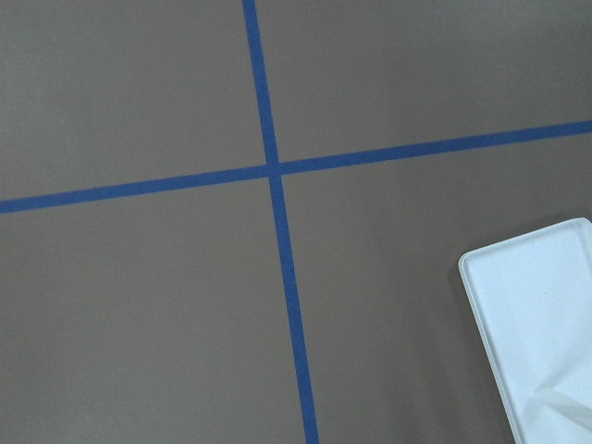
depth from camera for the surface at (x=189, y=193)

331 mm

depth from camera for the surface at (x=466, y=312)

326 mm

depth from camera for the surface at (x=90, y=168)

332 mm

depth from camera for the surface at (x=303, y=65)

337 mm

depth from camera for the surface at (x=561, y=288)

325 mm

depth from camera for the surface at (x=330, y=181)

332 mm

